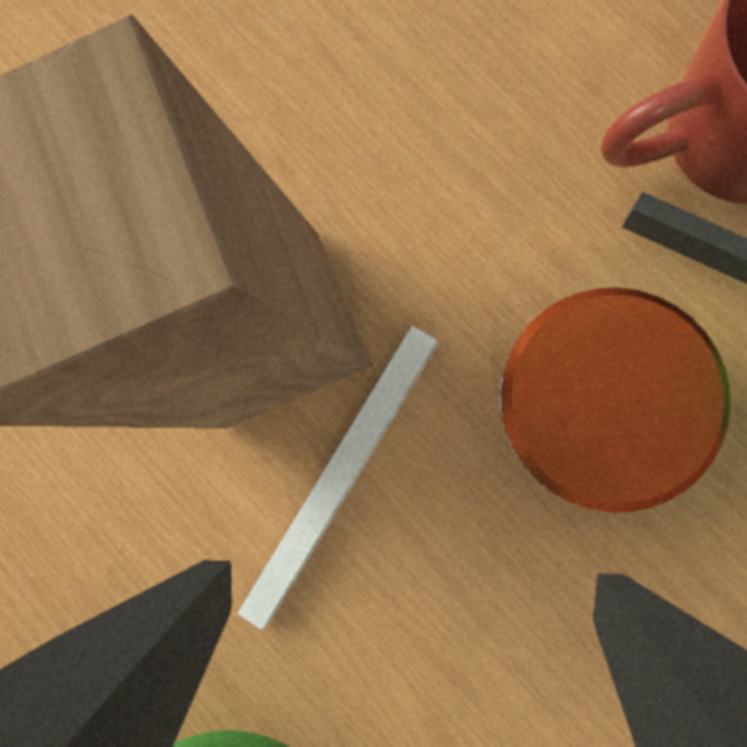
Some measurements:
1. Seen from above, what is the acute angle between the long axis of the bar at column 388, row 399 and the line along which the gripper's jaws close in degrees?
61
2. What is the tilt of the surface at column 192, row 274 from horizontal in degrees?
0
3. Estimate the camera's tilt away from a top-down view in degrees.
11
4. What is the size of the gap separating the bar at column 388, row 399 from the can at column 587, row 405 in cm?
3.1
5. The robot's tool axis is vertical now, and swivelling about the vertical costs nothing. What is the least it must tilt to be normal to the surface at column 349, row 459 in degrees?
0
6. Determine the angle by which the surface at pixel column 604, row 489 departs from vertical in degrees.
90
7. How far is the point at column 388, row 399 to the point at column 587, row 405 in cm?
8.2
